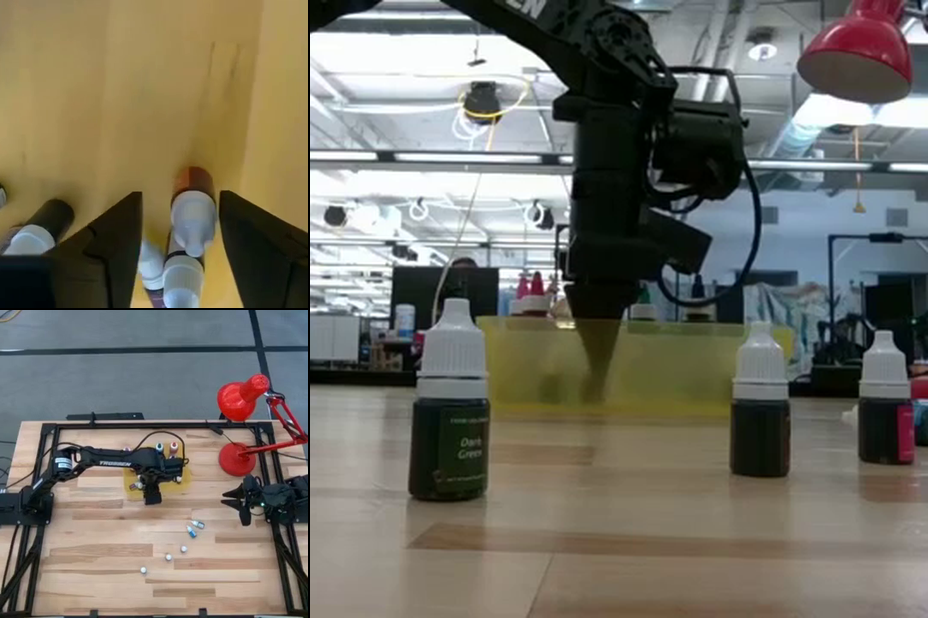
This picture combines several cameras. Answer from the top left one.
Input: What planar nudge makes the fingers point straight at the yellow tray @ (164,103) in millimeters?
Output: left 7, up 36
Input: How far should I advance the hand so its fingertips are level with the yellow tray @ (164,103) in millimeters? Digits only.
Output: 27
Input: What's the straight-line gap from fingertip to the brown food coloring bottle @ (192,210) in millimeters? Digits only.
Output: 13
